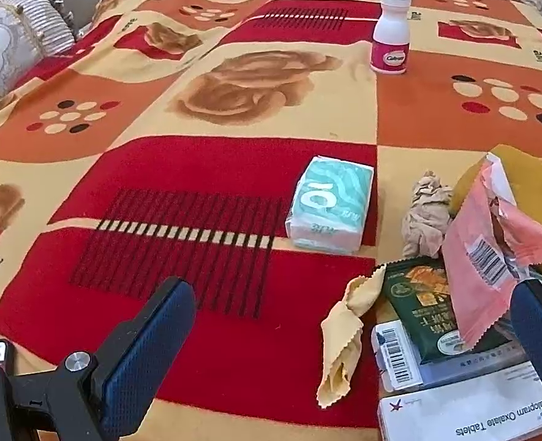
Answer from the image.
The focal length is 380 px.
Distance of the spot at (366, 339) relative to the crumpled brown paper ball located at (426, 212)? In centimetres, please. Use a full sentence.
Measured in 3D, the distance from the crumpled brown paper ball located at (426, 212) to the spot at (366, 339) is 9.7 cm.
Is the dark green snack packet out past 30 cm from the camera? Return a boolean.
false
